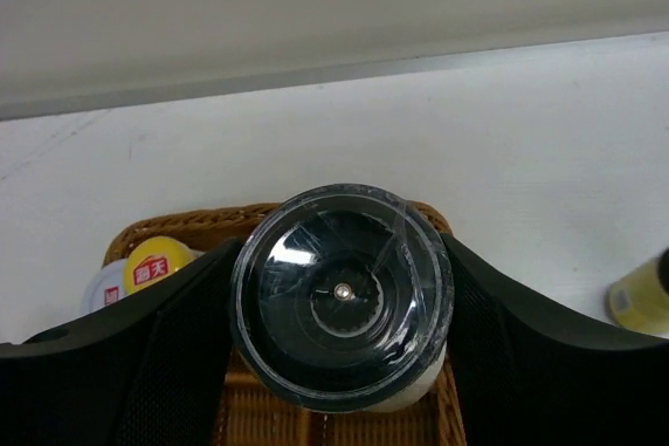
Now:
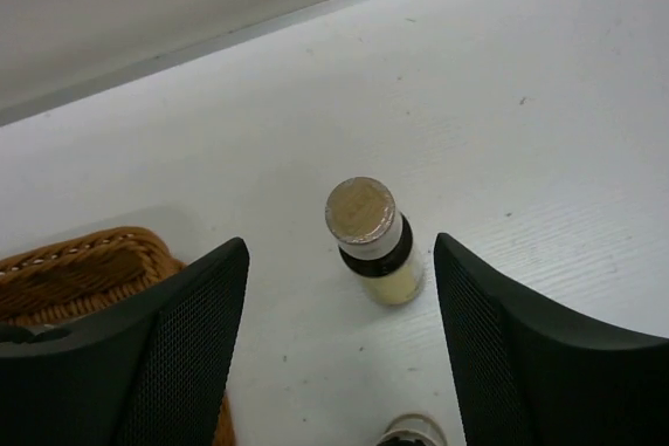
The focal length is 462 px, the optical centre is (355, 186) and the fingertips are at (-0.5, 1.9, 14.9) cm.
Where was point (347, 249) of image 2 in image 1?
out of view
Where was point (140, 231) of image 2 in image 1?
[430, 209]
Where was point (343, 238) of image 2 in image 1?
out of view
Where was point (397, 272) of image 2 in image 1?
out of view
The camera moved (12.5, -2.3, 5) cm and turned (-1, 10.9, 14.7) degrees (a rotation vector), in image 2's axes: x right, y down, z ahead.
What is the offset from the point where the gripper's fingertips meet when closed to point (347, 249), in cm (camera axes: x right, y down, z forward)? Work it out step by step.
In image 1: out of view, so can't triangulate
Depth ≈ 19.1 cm
Right of the camera = (x - centre x) × depth / focal length = (347 - 355) × 19.1 / 462 = -0.3 cm
Down from the camera = (y - centre y) × depth / focal length = (249 - 186) × 19.1 / 462 = 2.6 cm
From the fingertips = (right, down, depth) - fingertips = (-0.3, 2.6, 19.1) - (-0.5, 1.9, 14.9) = (0.2, 0.7, 4.2) cm
Between the fingers? no
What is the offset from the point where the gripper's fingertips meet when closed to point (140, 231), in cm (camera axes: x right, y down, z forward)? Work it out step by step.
In image 1: (430, 209)
Lens distortion: small
Corrected for the turn = (430, 209) rotated by (1, -10.9, -14.7) degrees = (345, 192)
Shift in x = 345 - 140 = 205 px
Pixels from centre = 345 - 355 = -10 px
Depth = (focal length × move right - pixels from centre × move ahead) / shift = (462 × 12.5 - (-10) × 5) / 205 = (5775 - (-50)) / 205 = 5825 / 205 = 28.4 cm
Right of the camera = (x - centre x) × depth / focal length = (140 - 355) × 28.4 / 462 = -13.2 cm
Down from the camera = (y - centre y) × depth / focal length = (231 - 186) × 28.4 / 462 = 2.8 cm
From the fingertips = (right, down, depth) - fingertips = (-13.2, 2.8, 28.4) - (-0.5, 1.9, 14.9) = (-12.7, 0.9, 13.5) cm
Between the fingers? no
